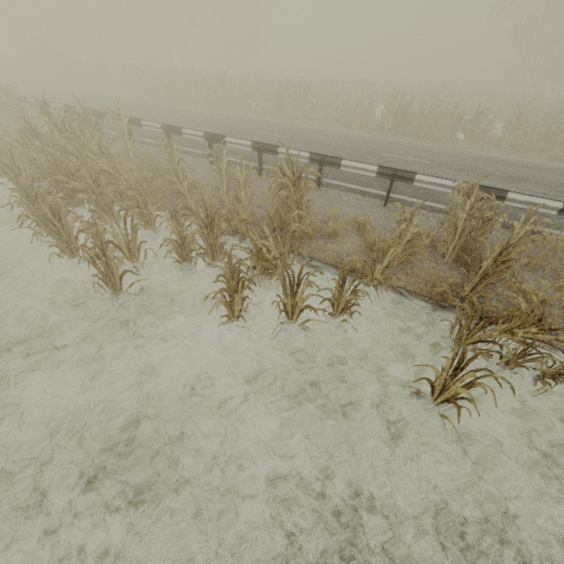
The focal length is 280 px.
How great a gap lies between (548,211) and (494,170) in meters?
4.49

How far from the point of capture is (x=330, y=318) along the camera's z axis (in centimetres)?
486

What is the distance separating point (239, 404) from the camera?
4039 mm

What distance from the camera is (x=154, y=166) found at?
337 inches

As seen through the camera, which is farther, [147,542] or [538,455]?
[538,455]

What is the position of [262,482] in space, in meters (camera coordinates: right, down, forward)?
(-0.23, 2.36, 3.32)

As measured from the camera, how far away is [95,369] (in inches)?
172

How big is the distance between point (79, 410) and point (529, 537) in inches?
221

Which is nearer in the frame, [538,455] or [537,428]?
[538,455]

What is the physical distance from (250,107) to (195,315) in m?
18.3

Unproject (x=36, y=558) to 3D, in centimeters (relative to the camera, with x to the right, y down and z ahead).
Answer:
(-240, 270, 276)

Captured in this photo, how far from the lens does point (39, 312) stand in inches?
206

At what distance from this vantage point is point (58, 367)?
438cm

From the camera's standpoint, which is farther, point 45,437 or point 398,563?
point 45,437

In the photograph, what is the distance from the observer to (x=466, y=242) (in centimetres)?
530

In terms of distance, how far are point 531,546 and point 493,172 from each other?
1037 cm

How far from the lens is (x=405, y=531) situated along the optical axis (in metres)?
3.03

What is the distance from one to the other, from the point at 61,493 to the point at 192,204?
584cm

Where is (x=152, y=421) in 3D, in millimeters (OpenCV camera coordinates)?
(-1756, 1886, 3809)

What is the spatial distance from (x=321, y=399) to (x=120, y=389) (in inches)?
117

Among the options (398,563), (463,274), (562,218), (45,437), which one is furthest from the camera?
(562,218)

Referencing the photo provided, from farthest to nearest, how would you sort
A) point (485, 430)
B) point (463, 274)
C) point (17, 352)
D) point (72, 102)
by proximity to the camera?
1. point (72, 102)
2. point (463, 274)
3. point (17, 352)
4. point (485, 430)

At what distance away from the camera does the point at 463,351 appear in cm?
305
